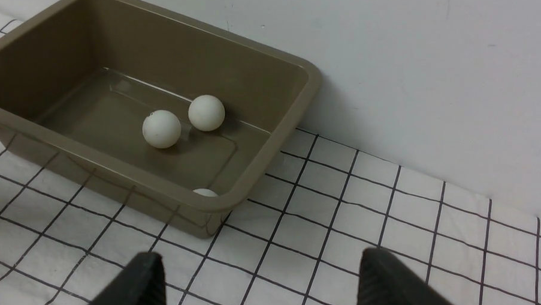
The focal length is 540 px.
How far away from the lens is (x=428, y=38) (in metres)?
0.493

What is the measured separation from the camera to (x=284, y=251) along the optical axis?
49.9 cm

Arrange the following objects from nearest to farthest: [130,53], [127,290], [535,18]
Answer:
[127,290], [535,18], [130,53]

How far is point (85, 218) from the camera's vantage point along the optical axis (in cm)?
49.5

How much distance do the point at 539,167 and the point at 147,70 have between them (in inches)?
16.92

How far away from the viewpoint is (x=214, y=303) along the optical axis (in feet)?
1.484

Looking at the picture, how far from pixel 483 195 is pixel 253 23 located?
29.9 cm

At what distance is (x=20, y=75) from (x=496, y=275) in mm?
500

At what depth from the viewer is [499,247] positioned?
1.758 feet

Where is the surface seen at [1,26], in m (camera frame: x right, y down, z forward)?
(-0.346, -0.162, 0.686)

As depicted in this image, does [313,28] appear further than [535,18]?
Yes

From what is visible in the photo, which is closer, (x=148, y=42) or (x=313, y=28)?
(x=313, y=28)

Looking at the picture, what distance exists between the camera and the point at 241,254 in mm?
490

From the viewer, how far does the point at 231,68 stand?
585 millimetres

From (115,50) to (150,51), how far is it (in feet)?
0.167

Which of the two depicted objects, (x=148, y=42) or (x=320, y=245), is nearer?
(x=320, y=245)

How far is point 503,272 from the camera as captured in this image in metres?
0.514

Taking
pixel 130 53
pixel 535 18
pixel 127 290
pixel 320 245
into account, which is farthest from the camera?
pixel 130 53

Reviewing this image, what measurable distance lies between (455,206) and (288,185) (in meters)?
0.171

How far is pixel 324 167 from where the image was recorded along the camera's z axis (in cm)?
58.2

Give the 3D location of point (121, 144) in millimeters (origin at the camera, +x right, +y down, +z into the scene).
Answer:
(-157, -8, 566)

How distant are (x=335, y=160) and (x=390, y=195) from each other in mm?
69

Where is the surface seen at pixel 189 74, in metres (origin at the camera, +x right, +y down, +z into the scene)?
(-0.093, -0.089, 0.615)
